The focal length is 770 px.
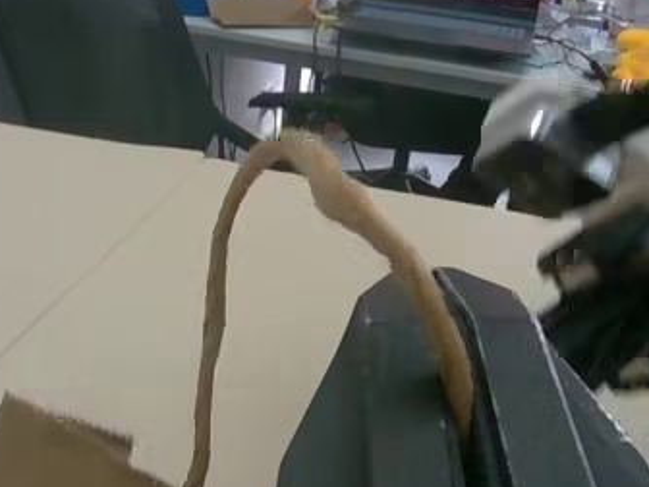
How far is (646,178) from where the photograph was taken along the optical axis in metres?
0.245

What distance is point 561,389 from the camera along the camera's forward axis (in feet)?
0.219

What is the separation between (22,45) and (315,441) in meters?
1.026

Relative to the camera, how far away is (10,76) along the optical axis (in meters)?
0.982

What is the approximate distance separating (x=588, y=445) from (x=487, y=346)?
0.013 m

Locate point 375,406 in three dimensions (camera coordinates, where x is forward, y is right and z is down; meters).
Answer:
(0.064, 0.004, 0.014)

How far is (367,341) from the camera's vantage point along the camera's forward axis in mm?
72

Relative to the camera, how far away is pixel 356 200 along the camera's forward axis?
0.077m

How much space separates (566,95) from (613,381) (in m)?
0.104

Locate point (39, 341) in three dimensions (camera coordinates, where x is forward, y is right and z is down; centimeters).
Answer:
(44.6, -16.6, 5.7)

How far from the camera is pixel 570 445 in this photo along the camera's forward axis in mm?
61

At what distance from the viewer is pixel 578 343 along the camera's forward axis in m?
0.265

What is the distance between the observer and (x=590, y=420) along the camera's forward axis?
64 mm

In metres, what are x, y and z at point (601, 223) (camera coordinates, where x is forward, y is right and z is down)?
(0.253, 0.093, -0.007)

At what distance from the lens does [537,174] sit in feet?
0.870
